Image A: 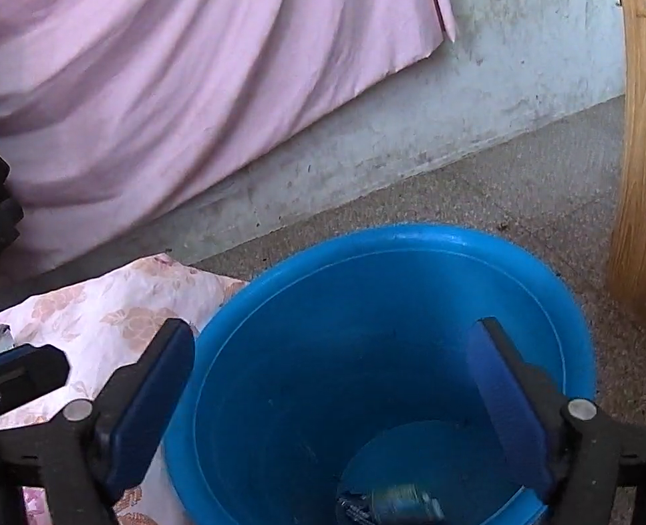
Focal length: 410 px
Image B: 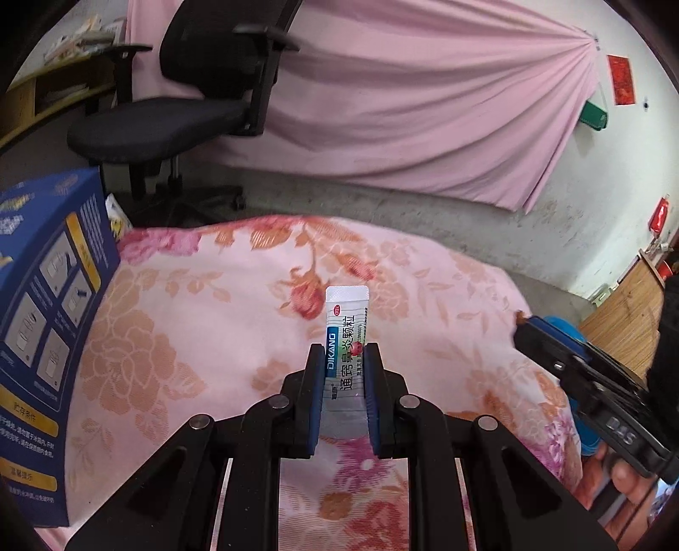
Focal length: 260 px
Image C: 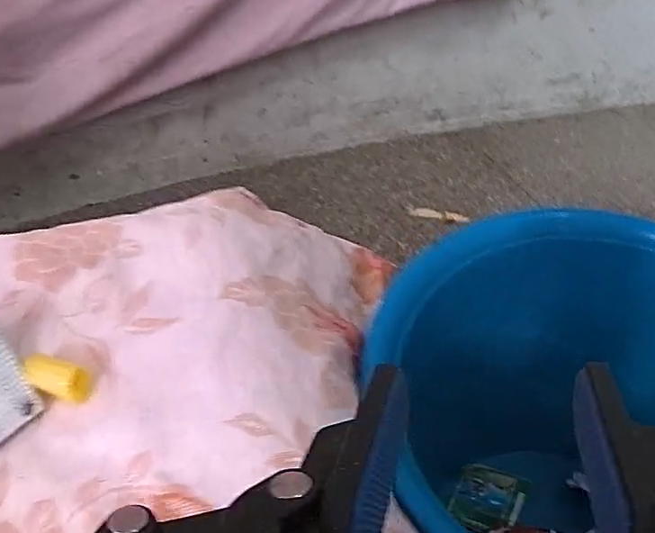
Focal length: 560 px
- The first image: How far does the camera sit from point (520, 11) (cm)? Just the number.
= 100.6
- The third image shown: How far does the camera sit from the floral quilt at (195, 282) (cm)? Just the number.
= 25.0
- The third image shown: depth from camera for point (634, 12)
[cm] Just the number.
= 120.8
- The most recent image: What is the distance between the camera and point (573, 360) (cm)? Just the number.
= 39.3
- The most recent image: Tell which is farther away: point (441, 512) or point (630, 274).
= point (630, 274)
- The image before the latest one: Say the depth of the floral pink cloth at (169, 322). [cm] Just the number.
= 12.1
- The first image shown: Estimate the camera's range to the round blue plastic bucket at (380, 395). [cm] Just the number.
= 42.3
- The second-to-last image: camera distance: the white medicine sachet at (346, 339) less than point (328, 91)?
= yep
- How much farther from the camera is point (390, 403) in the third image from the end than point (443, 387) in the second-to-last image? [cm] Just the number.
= 27.8
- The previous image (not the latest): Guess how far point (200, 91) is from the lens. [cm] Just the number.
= 57.9
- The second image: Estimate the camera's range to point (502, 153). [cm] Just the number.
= 79.9
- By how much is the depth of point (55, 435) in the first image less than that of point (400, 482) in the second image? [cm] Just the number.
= 3.2
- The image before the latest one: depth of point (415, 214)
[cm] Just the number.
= 111.7
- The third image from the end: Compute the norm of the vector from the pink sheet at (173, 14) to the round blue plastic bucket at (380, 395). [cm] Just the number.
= 90.6
